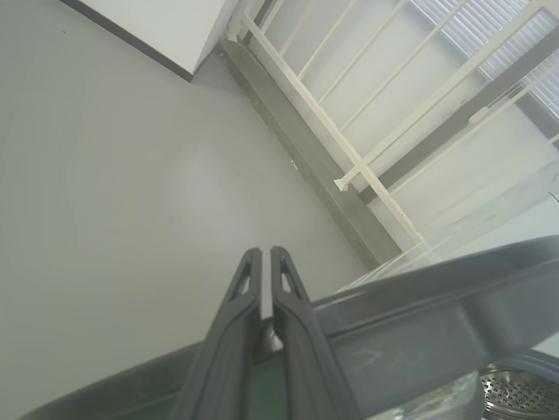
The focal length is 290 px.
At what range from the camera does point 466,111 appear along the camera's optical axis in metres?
1.150

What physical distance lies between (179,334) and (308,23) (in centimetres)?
130.7

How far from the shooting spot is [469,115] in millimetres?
1152

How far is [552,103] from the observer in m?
1.051

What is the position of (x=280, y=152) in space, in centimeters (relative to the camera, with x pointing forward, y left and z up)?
(156.2, -0.8, 30.9)

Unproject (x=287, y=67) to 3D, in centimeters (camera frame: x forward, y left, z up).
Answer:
(133.2, -3.6, 65.0)

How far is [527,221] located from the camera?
0.378m

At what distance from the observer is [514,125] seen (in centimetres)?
111.9

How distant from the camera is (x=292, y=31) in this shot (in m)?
1.294

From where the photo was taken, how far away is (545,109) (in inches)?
41.90

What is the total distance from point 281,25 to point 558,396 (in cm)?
149.0

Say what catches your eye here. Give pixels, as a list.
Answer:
- white railing (362, 169)

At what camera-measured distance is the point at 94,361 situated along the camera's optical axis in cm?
54.6
